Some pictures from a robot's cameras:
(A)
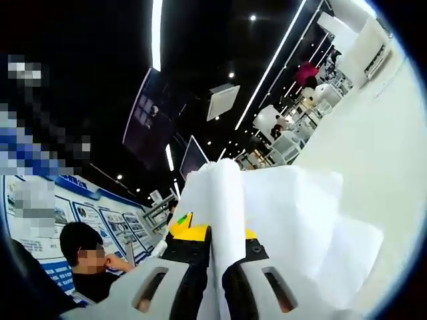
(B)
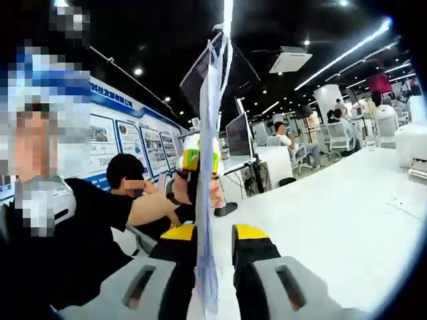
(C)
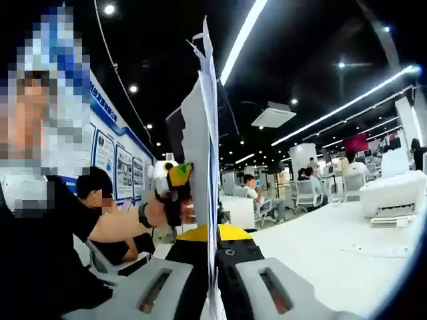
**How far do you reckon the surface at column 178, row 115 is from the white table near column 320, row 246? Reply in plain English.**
Roughly 3.6 ft in a straight line.

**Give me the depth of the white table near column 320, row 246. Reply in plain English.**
I'd say 1.0 ft.

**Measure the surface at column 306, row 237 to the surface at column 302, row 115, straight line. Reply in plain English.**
Roughly 12.9 ft in a straight line.

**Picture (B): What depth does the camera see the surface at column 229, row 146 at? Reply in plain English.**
The camera is 3.2 ft from the surface at column 229, row 146.

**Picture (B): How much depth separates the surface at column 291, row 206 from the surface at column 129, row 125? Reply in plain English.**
Roughly 5.6 ft farther from the camera.

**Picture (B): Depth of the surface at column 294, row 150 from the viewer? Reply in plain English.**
Roughly 7.9 ft from the viewpoint.

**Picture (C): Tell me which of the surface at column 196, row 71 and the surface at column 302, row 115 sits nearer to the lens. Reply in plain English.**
The surface at column 196, row 71 is nearer.

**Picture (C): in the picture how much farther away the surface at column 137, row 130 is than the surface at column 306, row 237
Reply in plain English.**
My estimate is 10.1 ft.

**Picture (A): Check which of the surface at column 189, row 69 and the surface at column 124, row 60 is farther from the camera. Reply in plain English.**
I'd go with the surface at column 189, row 69.

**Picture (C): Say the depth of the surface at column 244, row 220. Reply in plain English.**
The surface at column 244, row 220 sits about 6.5 ft away.

